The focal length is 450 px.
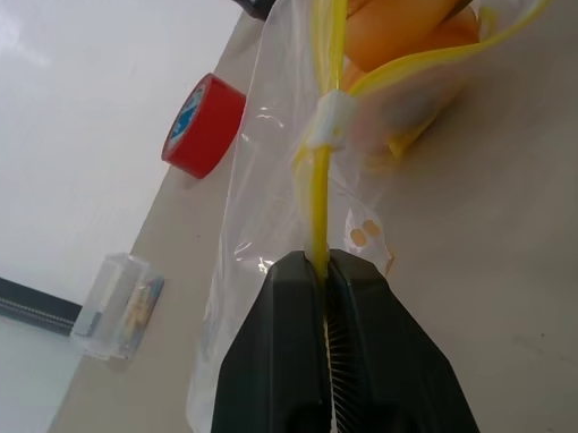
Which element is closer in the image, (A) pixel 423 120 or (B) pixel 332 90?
(B) pixel 332 90

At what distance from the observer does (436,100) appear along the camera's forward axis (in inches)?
7.59

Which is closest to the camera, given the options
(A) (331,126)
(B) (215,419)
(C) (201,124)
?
(B) (215,419)

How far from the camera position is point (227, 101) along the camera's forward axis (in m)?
0.467

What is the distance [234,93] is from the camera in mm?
480

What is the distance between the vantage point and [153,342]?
0.403 meters

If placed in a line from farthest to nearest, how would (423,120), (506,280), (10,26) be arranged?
(10,26), (423,120), (506,280)

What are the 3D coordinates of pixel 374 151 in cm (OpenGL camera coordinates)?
(4.1, 3.1, -21.8)

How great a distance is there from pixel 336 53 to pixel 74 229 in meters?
0.762

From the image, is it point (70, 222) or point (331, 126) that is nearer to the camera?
point (331, 126)

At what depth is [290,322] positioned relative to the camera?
0.069 meters

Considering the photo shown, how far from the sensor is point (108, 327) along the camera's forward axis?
427 mm

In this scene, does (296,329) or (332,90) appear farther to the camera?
(332,90)

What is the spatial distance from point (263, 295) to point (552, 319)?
0.095 meters

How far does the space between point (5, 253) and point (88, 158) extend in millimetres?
211

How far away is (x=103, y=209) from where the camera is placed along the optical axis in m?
0.769

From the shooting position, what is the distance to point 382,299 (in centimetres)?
7.4

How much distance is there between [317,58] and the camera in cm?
9.7

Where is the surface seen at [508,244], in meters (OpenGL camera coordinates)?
(0.072, -0.009, -0.149)

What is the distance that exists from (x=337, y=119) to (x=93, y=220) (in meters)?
0.760

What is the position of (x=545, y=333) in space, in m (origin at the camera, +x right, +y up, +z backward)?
(0.072, -0.033, -0.127)

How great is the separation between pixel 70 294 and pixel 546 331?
0.790 m

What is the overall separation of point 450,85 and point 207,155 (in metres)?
0.319
